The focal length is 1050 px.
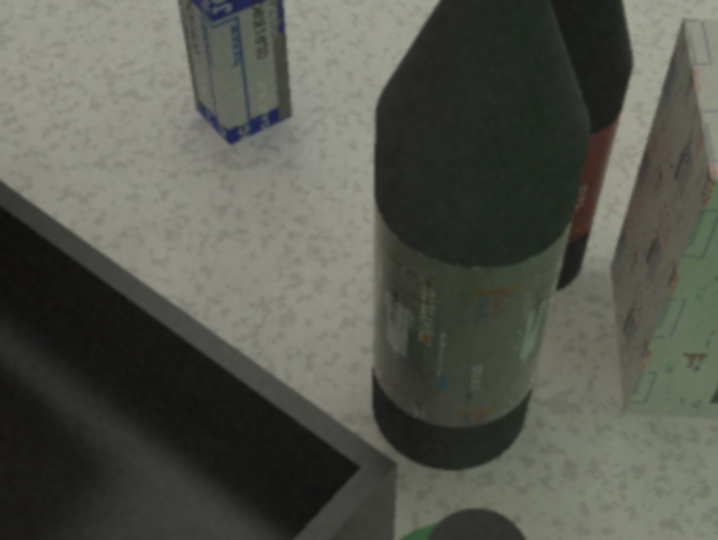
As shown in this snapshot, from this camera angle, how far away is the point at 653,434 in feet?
1.636

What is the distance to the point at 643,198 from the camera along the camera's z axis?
1.610 feet

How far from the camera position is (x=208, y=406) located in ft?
1.570

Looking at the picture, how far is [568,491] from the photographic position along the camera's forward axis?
1.575 ft

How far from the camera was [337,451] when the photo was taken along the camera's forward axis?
41.2 centimetres

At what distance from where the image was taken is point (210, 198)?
597 mm

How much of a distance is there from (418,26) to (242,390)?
1.121ft

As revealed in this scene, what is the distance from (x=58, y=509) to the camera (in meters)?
0.475

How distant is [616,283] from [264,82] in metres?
0.228

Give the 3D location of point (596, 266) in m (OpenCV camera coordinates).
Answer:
(0.129, -0.002, 0.566)

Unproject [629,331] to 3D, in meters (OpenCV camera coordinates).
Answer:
(0.132, 0.030, 0.503)

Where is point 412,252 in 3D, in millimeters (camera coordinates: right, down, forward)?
(19, -6, 378)

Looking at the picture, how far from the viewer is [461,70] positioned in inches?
12.86

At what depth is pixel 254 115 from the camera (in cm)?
61.8
